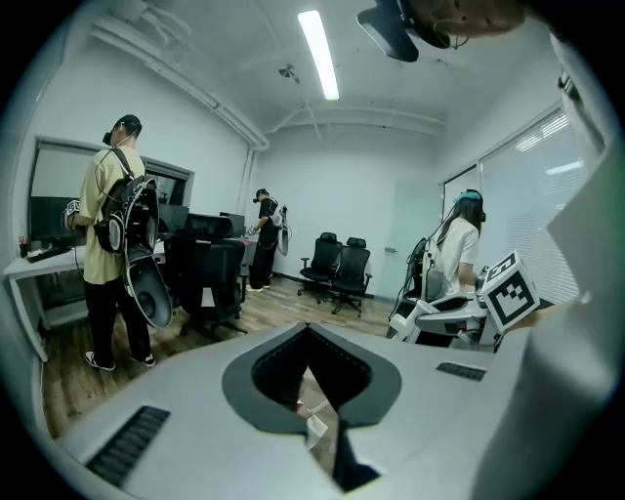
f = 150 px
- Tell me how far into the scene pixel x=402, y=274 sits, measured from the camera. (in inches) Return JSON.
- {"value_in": 97.8}
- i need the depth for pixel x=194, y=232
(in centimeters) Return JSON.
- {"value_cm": 78.0}
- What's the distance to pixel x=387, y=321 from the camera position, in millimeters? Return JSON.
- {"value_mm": 1983}
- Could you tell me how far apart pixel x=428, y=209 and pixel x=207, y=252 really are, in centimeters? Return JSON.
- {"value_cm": 327.7}
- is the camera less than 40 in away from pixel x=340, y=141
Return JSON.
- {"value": false}
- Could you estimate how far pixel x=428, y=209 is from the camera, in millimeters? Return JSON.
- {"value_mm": 2258}
